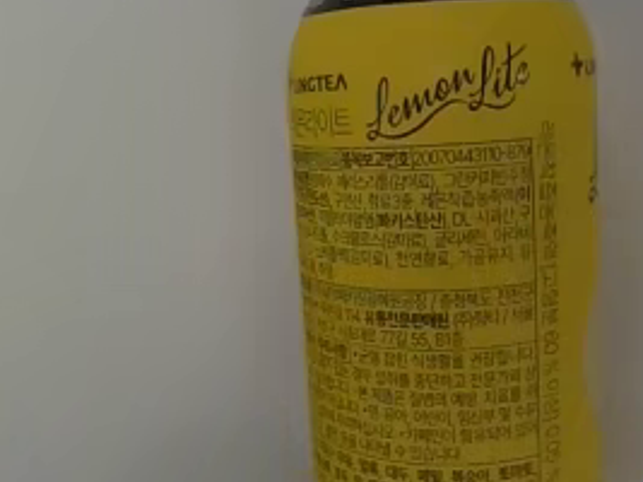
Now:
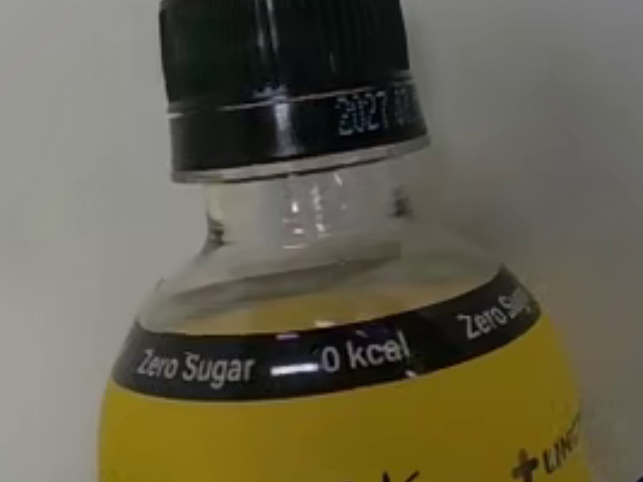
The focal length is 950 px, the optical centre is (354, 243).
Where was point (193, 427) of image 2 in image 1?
[392, 20]
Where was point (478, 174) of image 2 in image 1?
out of view
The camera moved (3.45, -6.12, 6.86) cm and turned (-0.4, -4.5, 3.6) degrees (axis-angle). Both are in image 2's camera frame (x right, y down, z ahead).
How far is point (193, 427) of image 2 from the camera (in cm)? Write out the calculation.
Match in image 1: (392, 20)
Lens distortion: small
Without the rotation = (392, 20) rotated by (0.4, 4.5, -3.6) degrees = (453, 7)
Disparity in y = 7 - 427 = -420 px
Pixels from centre = 7 - 243 = -236 px
Depth = (focal length * move down - pixels from centre * move ahead) / disparity = (950 * (-6.12) - (-236) * 6.86) / (-420) = (-5814 - (-1618.96)) / (-420) = -4195.04 / (-420) = 10.0 cm
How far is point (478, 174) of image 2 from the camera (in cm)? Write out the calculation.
Match in image 1: out of view, so can't triangulate
Estimated depth ≈ 14.3 cm
